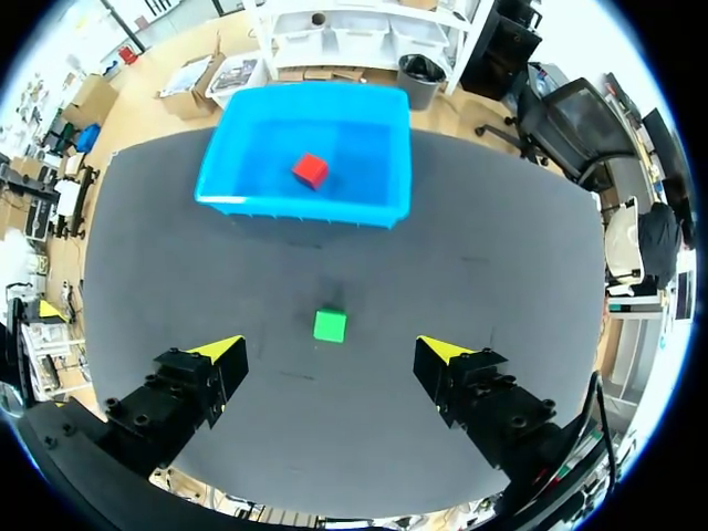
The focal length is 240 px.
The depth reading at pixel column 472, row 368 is 7.2 centimetres.
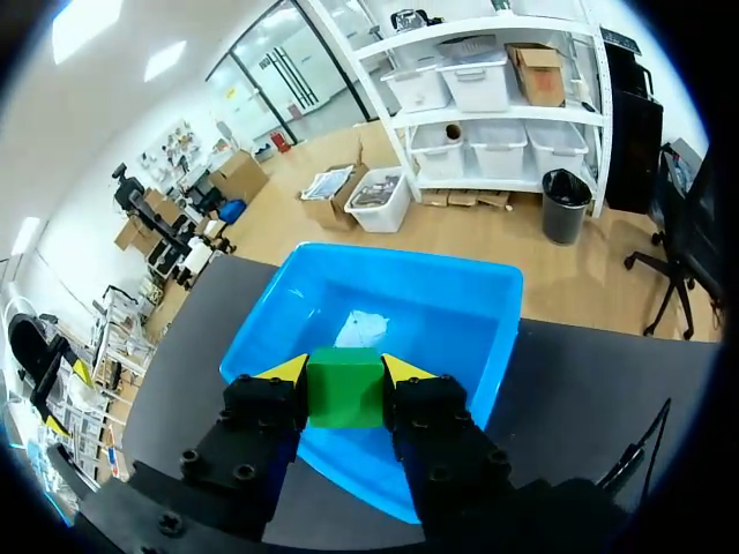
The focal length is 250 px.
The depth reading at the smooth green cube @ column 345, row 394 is 10.6 centimetres.
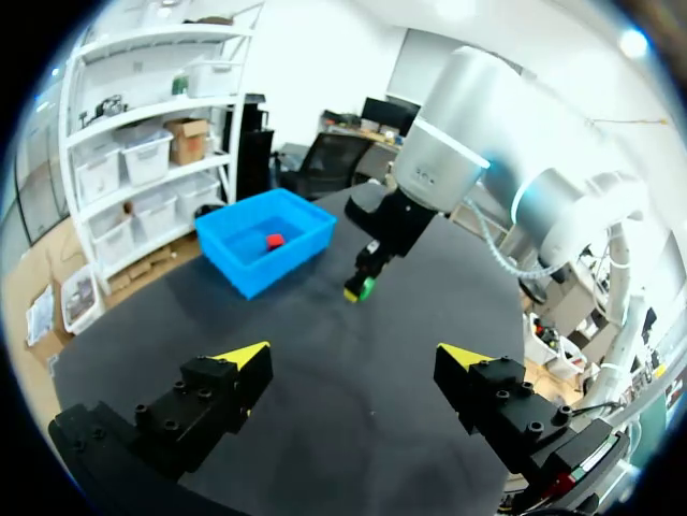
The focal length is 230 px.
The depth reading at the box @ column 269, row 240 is 40.1 centimetres.
